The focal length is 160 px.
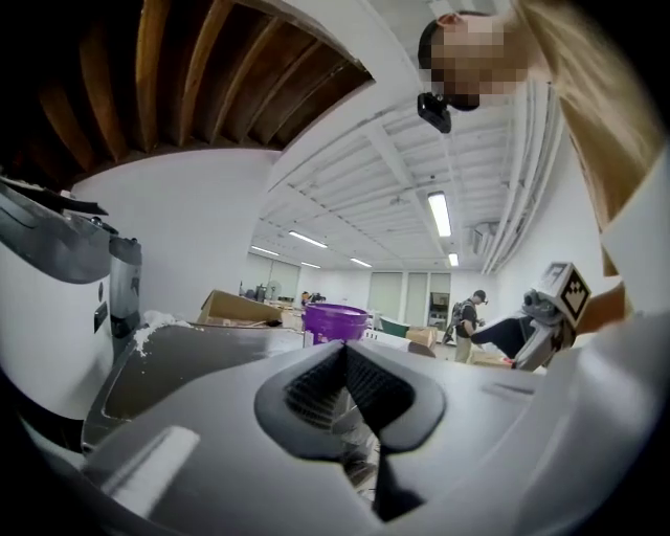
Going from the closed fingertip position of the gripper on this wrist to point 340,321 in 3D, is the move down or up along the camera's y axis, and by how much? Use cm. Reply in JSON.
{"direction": "down", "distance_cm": 6.8}

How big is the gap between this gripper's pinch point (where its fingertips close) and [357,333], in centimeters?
25.4

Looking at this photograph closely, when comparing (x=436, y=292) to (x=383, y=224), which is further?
(x=436, y=292)

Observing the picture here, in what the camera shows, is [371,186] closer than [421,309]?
Yes

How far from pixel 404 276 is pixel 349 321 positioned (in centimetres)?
570.9

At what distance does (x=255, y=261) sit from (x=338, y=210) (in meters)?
4.020

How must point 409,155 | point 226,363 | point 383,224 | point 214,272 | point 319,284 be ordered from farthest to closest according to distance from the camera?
point 319,284 > point 383,224 > point 409,155 > point 214,272 > point 226,363

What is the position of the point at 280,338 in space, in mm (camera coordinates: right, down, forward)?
(-222, 283, 549)

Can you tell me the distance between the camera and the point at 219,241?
123.2cm

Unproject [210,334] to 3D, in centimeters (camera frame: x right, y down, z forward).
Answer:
(-40.8, 22.4, 39.9)

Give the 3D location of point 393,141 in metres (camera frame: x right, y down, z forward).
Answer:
(0.562, -1.264, 1.326)

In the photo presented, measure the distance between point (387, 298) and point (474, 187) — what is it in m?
4.659

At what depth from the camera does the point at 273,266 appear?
574.0 cm

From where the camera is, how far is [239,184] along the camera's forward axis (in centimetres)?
129.7

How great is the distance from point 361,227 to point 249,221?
2.479 metres

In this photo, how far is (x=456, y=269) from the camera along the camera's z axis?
461.4 centimetres

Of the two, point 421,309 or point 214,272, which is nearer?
point 214,272

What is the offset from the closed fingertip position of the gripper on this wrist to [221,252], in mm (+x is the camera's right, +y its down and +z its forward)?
(-1090, -164, 1151)

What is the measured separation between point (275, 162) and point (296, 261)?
4.518 metres

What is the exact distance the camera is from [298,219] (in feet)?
11.291

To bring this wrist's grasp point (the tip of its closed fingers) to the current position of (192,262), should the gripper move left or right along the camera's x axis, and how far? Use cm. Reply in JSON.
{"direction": "left", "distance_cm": 124.7}

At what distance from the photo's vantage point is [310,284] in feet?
20.989

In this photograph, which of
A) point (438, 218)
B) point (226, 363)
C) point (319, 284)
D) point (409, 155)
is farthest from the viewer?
point (319, 284)

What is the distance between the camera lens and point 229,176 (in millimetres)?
1203

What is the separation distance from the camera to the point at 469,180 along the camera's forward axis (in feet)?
4.895

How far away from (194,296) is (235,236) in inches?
26.56

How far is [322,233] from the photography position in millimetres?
4098
